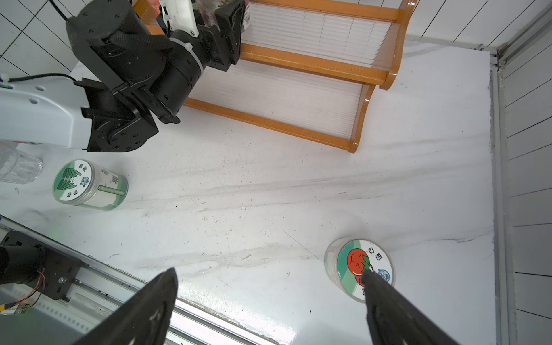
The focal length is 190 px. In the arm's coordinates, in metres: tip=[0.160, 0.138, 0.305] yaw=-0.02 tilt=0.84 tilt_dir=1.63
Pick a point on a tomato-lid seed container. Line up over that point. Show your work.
Tomato-lid seed container: at (351, 255)
Going straight down, the gripper lands at: (282, 262)
Gap right in the picture: about 0.105 m
Gap up in the picture: about 0.012 m
Picture right, in the arm's axes = (cos(yaw), sin(yaw)) = (cos(-0.02), sin(-0.02)) = (1.000, -0.020)
Picture up, in the arm's axes = (-sin(yaw), cos(yaw)) = (0.020, 1.000)
Move = gap right * picture right + gap up * picture up = 0.105 * (1.000, -0.020) + 0.012 * (0.020, 1.000) = (0.105, 0.010) m
Target = tip + move = (0.160, 0.138) + (0.105, 0.010) = (0.265, 0.148) m
Distance to move = sqrt(0.105^2 + 0.010^2) = 0.105 m
Lined up to begin with (within 0.02 m)? 0.105 >= 0.02, so no
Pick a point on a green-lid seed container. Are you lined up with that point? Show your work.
Green-lid seed container: at (89, 186)
Going straight down, the gripper lands at: (282, 262)
Gap right in the picture: about -0.355 m
Gap up in the picture: about 0.121 m
Picture right, in the arm's axes = (cos(yaw), sin(yaw)) = (cos(-0.02), sin(-0.02)) = (1.000, -0.020)
Picture up, in the arm's axes = (-sin(yaw), cos(yaw)) = (0.020, 1.000)
Move = gap right * picture right + gap up * picture up = -0.355 * (1.000, -0.020) + 0.121 * (0.020, 1.000) = (-0.353, 0.128) m
Target = tip + move = (0.160, 0.138) + (-0.353, 0.128) = (-0.193, 0.266) m
Distance to move = sqrt((-0.353)^2 + 0.128^2) = 0.375 m
Lined up (within 0.02 m)? 0.375 >= 0.02, so no
